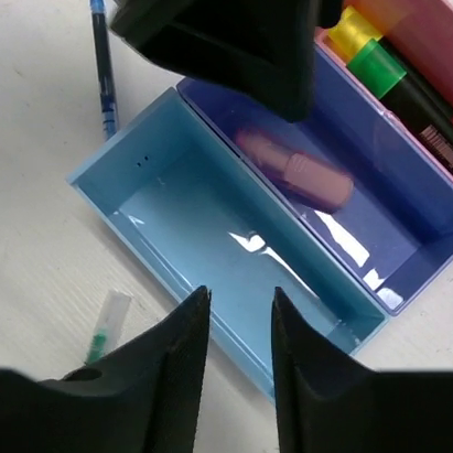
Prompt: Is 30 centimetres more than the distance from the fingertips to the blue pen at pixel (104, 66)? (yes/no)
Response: Yes

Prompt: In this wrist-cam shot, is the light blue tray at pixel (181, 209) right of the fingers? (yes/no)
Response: No

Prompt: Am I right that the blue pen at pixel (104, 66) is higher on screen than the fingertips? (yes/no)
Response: Yes

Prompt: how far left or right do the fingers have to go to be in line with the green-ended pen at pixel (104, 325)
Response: Left 9.6 centimetres

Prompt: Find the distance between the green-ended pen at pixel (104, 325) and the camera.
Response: 28.4 centimetres

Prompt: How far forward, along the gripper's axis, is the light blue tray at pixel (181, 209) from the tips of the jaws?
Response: 12.2 centimetres

